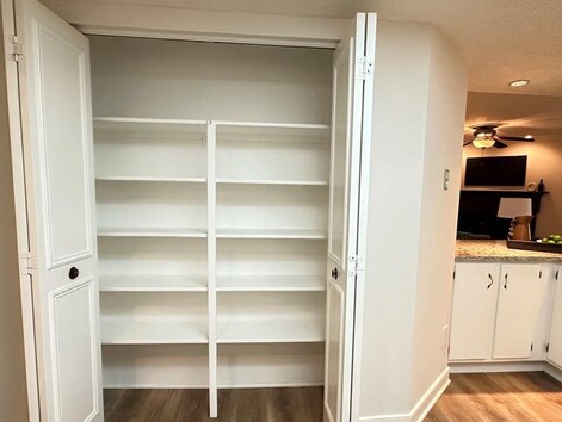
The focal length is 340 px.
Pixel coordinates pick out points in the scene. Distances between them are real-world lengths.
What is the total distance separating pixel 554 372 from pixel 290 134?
9.26 ft

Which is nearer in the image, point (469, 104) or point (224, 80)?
point (224, 80)

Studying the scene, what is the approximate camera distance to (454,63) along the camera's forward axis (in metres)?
2.12

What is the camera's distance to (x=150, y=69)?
2299 mm

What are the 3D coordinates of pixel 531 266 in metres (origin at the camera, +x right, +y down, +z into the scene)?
(1.94, 0.43, 2.60)

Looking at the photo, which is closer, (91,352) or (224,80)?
(91,352)

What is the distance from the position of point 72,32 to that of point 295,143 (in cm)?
135

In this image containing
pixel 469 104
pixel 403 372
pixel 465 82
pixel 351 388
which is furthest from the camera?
pixel 469 104

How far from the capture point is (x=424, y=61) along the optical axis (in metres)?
1.85

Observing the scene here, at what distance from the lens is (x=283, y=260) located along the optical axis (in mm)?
2408

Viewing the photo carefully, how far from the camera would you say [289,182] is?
6.81 ft

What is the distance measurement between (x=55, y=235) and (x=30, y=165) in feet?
1.07

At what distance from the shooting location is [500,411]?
220 cm

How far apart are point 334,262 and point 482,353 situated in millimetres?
1749

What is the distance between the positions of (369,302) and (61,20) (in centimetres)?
206

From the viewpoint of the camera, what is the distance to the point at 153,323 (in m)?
2.33

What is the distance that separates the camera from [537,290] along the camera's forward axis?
260 cm

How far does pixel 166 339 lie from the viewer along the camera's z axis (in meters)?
2.16

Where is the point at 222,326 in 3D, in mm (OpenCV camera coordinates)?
(-399, 793, 2303)

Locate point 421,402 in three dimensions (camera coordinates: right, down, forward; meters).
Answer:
(0.91, 1.23, 2.13)

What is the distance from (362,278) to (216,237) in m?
0.95

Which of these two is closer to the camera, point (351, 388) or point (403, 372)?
point (351, 388)

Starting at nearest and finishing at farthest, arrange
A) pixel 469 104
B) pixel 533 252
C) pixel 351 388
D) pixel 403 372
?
pixel 351 388 < pixel 403 372 < pixel 533 252 < pixel 469 104
